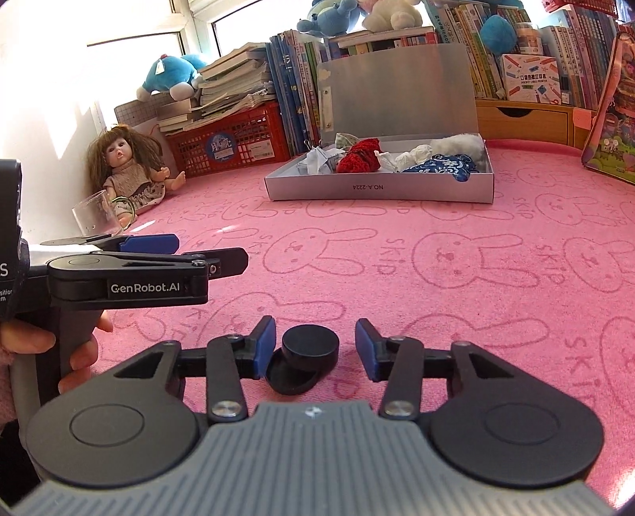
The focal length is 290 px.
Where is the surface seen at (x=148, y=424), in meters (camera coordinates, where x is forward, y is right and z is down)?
(0.046, -0.034, 0.035)

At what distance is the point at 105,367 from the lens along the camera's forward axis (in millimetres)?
192

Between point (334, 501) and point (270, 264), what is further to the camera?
point (270, 264)

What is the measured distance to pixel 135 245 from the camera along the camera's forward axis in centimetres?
21.4

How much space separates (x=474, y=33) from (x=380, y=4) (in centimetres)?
21.7

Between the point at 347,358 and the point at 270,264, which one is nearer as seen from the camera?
the point at 347,358

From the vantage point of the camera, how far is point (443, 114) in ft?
1.517

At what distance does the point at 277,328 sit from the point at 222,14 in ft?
3.330

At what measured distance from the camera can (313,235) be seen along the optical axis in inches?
11.89

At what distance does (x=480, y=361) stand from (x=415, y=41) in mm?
610

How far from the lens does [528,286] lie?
6.73 inches

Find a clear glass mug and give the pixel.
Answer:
(101,214)

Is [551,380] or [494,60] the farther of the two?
[494,60]

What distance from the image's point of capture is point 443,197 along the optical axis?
302 mm

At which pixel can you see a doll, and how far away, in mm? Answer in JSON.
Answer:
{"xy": [127, 166], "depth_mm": 567}

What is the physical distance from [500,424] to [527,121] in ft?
1.924

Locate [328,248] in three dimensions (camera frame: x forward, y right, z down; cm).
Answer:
(27.4, 1.3, -0.4)

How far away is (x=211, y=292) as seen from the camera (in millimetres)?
253

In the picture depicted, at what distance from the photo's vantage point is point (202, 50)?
802mm
